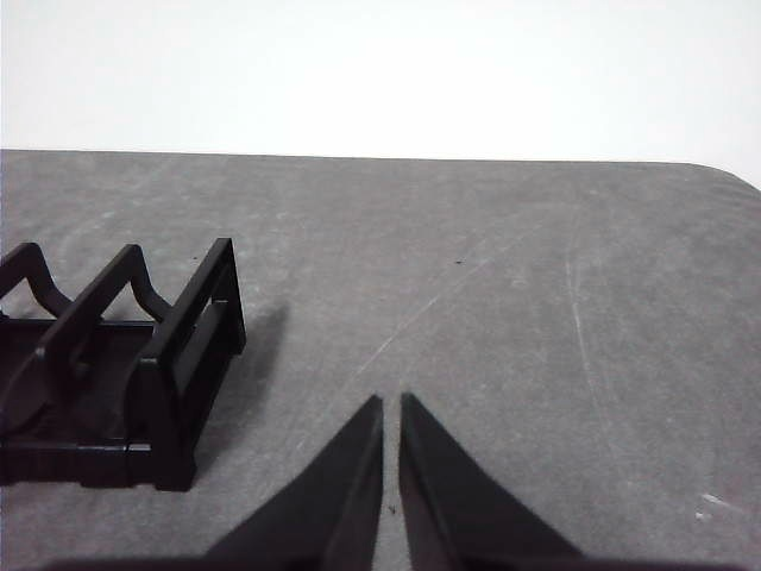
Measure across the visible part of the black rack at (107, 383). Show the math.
Real size ~ 12.7 cm
Opposite edges: (123, 249), (123, 485)
Apparent size = 485 - 249 = 236 px
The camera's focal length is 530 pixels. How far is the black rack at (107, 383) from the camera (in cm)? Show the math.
Distance from the camera = focal length * real size / apparent size = 530 * 12.7 / 236 = 28.5 cm
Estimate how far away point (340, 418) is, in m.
0.30
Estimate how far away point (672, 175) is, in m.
0.68
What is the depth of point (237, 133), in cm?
70.3
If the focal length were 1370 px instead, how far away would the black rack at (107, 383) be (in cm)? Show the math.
Distance from the camera = focal length * real size / apparent size = 1370 * 12.7 / 236 = 73.7 cm
